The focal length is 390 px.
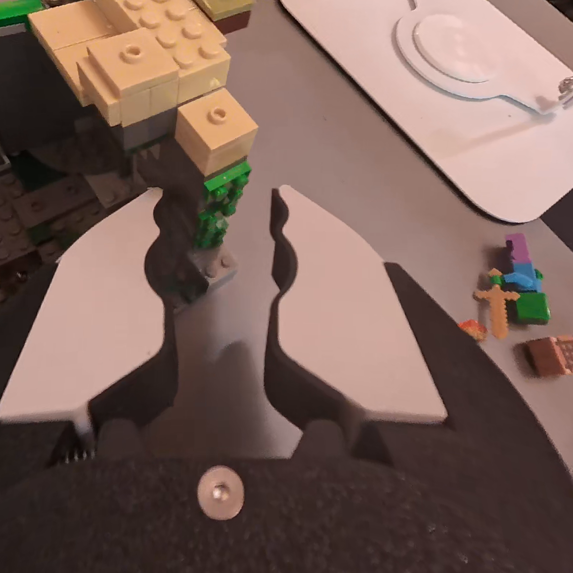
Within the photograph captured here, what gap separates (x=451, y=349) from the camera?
0.082 m

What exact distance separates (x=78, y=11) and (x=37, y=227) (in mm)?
90

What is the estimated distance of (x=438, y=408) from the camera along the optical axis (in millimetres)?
73

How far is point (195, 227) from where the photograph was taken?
0.435ft

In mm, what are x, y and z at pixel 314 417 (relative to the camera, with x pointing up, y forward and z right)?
(-22, 77, 4)

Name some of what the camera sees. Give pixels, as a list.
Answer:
- green vine column (221, 205)

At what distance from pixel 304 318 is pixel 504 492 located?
0.038 meters

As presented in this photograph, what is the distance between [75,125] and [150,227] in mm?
97

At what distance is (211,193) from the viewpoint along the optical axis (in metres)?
0.109

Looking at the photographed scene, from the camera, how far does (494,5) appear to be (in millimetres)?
316

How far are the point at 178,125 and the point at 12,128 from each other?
0.303 feet

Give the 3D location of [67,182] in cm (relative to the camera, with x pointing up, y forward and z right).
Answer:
(4.7, 15.6, -9.9)

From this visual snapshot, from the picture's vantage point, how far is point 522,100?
0.270 meters

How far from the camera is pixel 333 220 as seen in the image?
0.111m

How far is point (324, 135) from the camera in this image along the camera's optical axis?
8.69 inches
